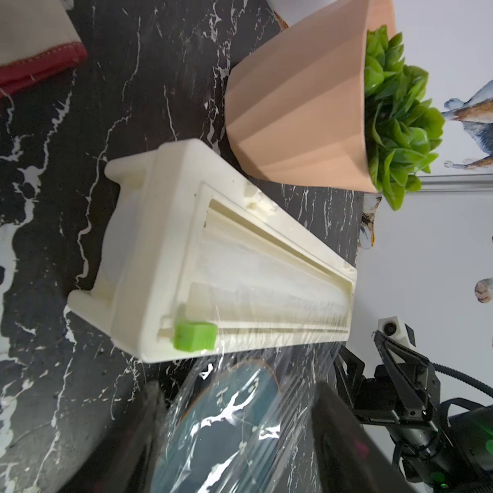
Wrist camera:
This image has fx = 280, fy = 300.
Expressed in the hand's own frame, the displacement to the potted plant near [300, 110] is 4.2 cm right, 7.8 cm up and 14.5 cm forward.
